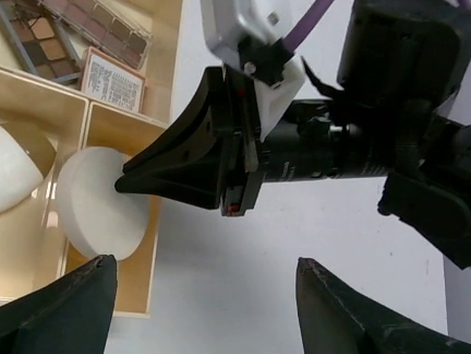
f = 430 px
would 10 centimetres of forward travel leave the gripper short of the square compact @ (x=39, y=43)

yes

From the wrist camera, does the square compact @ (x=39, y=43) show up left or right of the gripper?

left

